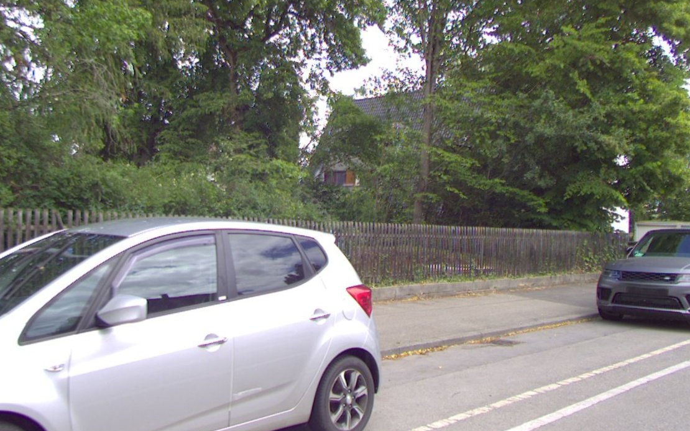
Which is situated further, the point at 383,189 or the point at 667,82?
the point at 383,189

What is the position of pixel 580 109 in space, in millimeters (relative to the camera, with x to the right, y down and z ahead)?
(6466, -2822, 18410)

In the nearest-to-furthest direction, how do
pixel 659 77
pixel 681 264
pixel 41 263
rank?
pixel 41 263 < pixel 681 264 < pixel 659 77

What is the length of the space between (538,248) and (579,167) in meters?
4.16

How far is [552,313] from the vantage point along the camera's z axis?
38.3 feet

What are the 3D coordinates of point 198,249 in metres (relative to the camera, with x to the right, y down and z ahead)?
(-0.96, 0.22, 3.94)

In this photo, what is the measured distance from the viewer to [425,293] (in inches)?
498

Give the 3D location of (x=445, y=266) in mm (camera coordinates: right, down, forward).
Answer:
(2098, 1055, 13608)

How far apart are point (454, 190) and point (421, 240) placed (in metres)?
8.90

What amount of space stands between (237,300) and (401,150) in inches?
801

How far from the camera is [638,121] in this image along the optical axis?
18247 mm

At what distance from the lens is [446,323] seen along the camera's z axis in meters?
9.85

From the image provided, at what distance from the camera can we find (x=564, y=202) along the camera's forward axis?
20.3 m

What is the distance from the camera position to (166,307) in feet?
12.9

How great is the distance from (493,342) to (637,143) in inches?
462

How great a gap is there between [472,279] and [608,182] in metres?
6.79

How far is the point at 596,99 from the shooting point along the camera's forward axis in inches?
691

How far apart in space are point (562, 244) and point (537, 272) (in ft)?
5.15

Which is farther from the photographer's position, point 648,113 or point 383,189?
point 383,189

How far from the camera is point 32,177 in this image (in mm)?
7813

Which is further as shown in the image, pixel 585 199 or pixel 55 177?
pixel 585 199

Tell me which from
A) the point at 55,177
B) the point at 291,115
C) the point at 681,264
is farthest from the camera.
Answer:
the point at 291,115

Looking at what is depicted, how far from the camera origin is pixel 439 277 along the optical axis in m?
13.3
